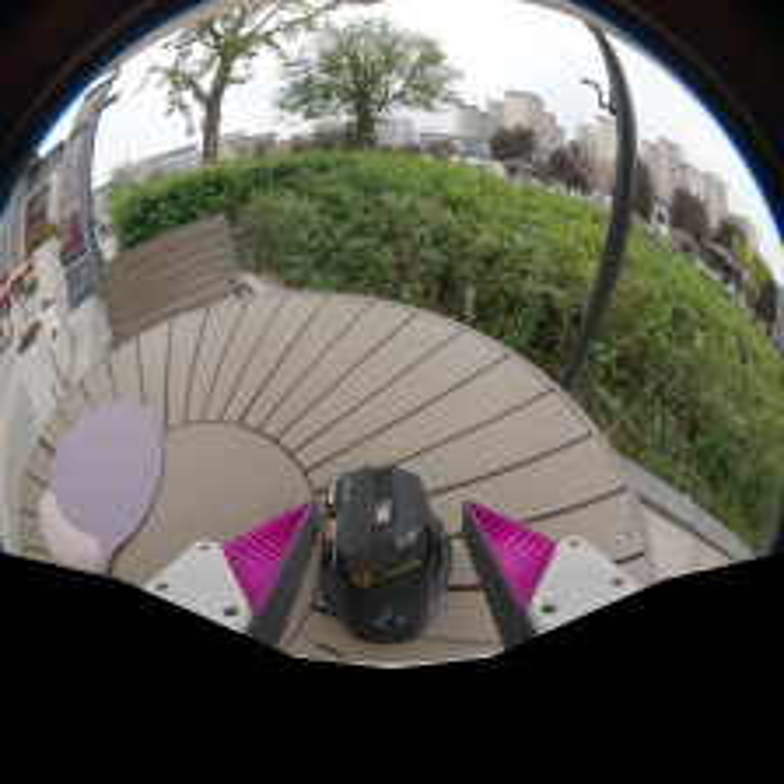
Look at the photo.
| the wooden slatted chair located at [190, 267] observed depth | 749 mm |
